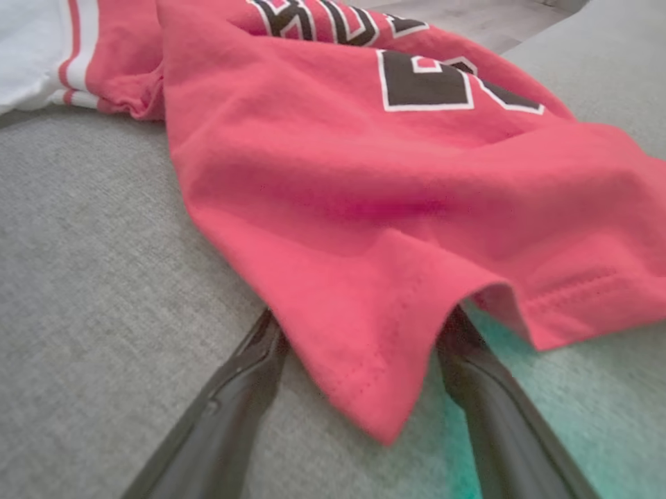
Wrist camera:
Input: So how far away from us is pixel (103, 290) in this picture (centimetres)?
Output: roughly 10.6 centimetres
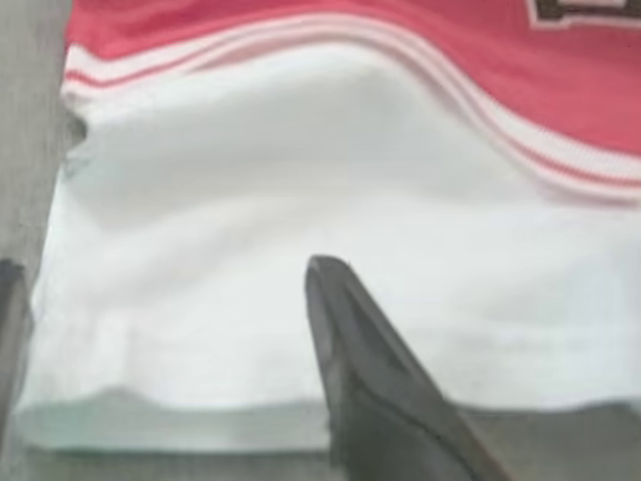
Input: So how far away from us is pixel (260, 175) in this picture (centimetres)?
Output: roughly 15.5 centimetres
